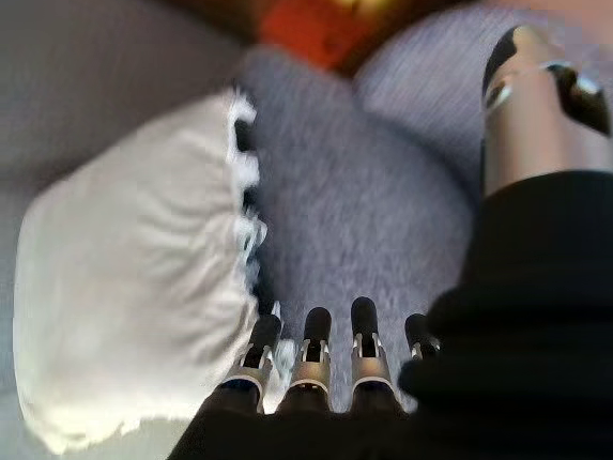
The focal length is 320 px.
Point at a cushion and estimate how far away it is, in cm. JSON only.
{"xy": [128, 295], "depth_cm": 31.2}
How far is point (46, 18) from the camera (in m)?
0.60
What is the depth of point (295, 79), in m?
0.45
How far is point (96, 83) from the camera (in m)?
0.63
